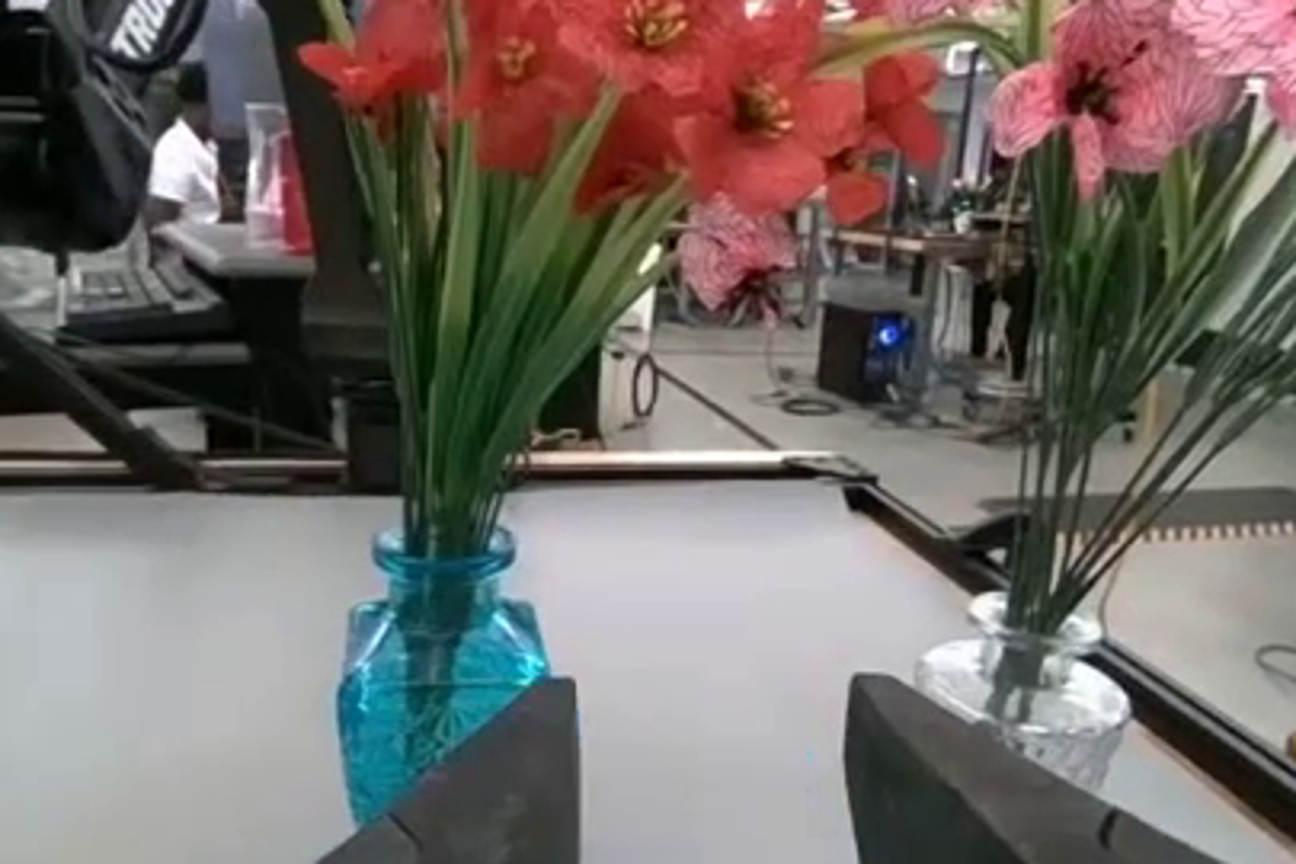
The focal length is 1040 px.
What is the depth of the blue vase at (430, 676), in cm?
33.0
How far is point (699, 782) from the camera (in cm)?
43.0
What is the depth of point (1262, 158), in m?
0.258
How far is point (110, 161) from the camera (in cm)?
40.5
